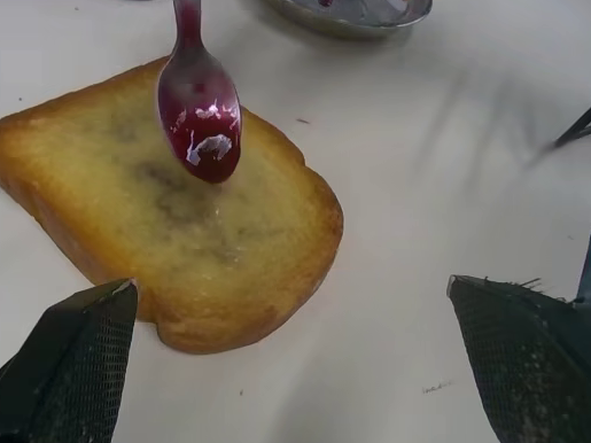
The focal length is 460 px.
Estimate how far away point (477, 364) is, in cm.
9.1
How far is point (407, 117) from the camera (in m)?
0.27
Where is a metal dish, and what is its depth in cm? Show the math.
Pixel: (341, 5)
Opposite edges: (274, 5), (430, 5)
Apparent size = 430 - 274 = 156 px
Physical size ≈ 11.2 cm
Distance = focal length × physical size / apparent size = 460 × 11.2 / 156 = 33.0 cm
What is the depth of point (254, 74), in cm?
26.8
